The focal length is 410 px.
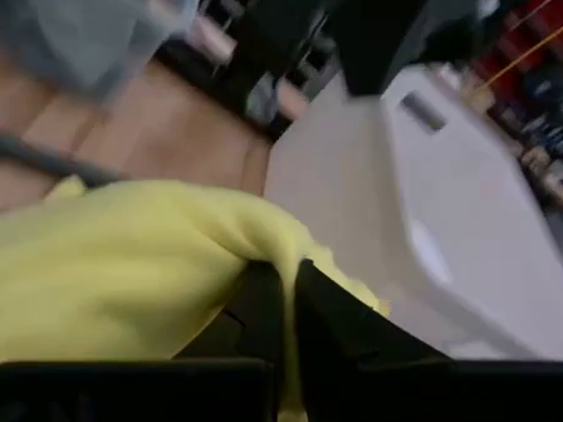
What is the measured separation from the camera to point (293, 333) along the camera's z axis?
3.56 inches

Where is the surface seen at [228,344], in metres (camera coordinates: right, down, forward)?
(-0.008, 0.021, 0.062)

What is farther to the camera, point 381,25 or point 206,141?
point 206,141

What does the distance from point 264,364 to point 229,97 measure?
1.925ft

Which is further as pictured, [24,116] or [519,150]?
[519,150]

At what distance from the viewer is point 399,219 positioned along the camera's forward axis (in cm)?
29.5

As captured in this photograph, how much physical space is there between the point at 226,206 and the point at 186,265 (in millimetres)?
18

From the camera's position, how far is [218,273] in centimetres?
10.4

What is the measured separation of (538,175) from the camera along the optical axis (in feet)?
8.601

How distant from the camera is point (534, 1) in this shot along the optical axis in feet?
14.352

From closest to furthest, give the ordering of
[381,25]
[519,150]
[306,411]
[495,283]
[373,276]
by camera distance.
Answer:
1. [306,411]
2. [381,25]
3. [373,276]
4. [495,283]
5. [519,150]

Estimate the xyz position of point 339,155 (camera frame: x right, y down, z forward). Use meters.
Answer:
(0.058, -0.057, 0.418)

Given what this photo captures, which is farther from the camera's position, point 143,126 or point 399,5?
point 143,126

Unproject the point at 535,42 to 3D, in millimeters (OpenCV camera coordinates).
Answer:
(2689, -1800, 4566)

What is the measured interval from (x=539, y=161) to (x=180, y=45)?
2.763m

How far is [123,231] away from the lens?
105 mm

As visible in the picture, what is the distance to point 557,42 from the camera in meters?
4.528

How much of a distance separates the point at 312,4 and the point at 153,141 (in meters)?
0.258

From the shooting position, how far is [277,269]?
9.6 cm

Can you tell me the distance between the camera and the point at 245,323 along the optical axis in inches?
2.70

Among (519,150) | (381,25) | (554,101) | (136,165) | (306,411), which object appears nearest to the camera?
(306,411)

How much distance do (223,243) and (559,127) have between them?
18.731 feet

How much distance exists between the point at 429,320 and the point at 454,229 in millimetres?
345
